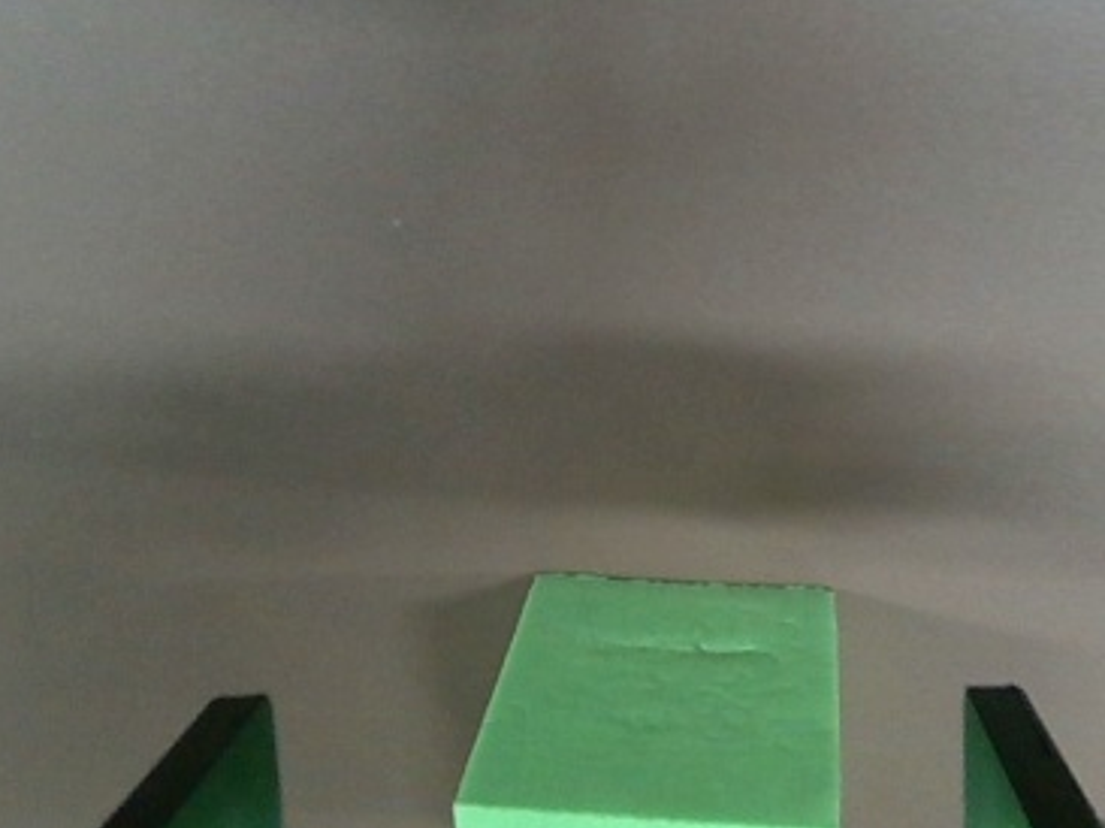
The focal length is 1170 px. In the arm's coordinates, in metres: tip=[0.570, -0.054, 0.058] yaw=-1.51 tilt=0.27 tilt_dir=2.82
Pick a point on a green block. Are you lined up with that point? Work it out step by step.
Green block: at (659, 775)
Spot straight below the gripper: (673, 479)
Offset right in the picture: about 0.002 m
Offset up in the picture: about -0.028 m
Picture right, in the arm's axes = (cos(yaw), sin(yaw)) = (cos(-1.51), sin(-1.51)) = (0.061, -0.998)
Picture up, in the arm's axes = (-sin(yaw), cos(yaw)) = (0.998, 0.061)
Move = offset right * picture right + offset up * picture up = 0.002 * (0.061, -0.998) + (-0.028) * (0.998, 0.061) = (-0.028, -0.004) m
New position = tip + move = (0.570, -0.054) + (-0.028, -0.004) = (0.542, -0.058) m
Distance to move = sqrt((-0.028)^2 + (-0.004)^2) = 0.028 m
Lined up (within 0.02 m)? 0.028 >= 0.02, so no
